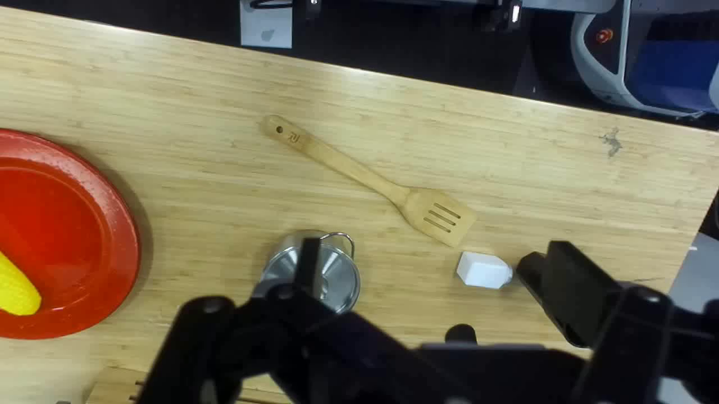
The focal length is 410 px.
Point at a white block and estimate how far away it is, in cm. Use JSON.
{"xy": [483, 270], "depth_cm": 55.7}
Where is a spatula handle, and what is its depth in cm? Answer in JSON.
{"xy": [281, 129], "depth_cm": 47.2}
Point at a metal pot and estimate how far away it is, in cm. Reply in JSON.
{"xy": [335, 261], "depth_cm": 48.4}
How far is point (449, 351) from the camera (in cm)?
9.4
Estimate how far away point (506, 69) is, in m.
1.30
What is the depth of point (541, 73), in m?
1.32
